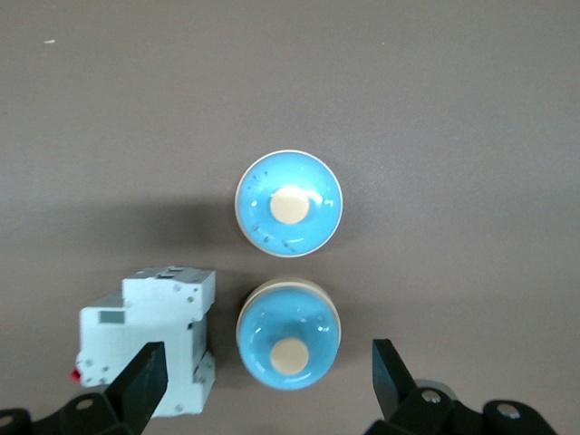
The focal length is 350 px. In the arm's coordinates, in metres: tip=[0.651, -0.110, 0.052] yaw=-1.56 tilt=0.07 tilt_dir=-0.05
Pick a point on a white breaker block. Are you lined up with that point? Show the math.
White breaker block: pixel (161, 304)
Spot straight below the gripper: (271, 325)
Gap right in the image ≈ -0.060 m
Gap up in the image ≈ 0.013 m
Image right, in the arm's axes = (cos(yaw), sin(yaw)) = (cos(-1.56), sin(-1.56)) = (0.011, -1.000)
Image up, in the arm's axes = (-sin(yaw), cos(yaw)) = (1.000, 0.011)
Move = gap right × image right + gap up × image up = -0.060 × (0.011, -1.000) + 0.013 × (1.000, 0.011) = (0.012, 0.060) m
Goal = tip + move = (0.651, -0.110) + (0.012, 0.060) = (0.663, -0.050) m
Length of the move = √(0.012² + 0.060²) = 0.061 m
Lined up (within 0.02 m)? 0.061 ≥ 0.02, so no
